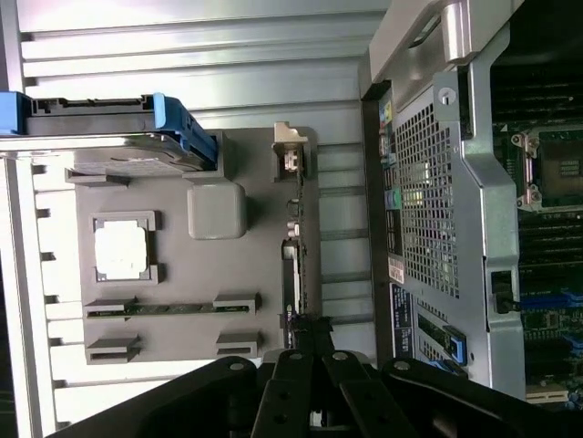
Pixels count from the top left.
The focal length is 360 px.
| pixel (352, 57) depth from viewpoint | 32.3 cm |
| pixel (320, 196) observed depth | 32.8 cm |
| nearest to cam (pixel (72, 322)|pixel (469, 60)) | pixel (469, 60) |
| pixel (127, 329) observed depth | 32.1 cm |
| camera proximity pixel (432, 19) vs pixel (567, 158) | pixel (432, 19) |
